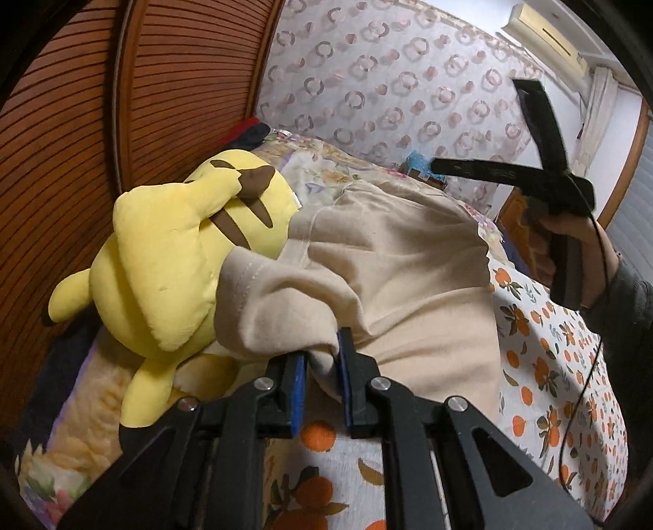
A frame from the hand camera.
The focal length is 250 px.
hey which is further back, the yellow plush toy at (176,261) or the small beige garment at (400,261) The yellow plush toy
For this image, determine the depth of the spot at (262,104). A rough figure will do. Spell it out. One hundred sixty-five centimetres
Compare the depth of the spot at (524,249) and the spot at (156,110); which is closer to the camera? The spot at (156,110)
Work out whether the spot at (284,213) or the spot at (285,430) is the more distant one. The spot at (284,213)
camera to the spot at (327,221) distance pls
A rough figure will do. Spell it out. Nineteen centimetres
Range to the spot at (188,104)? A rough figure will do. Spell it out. Fifty-one centimetres
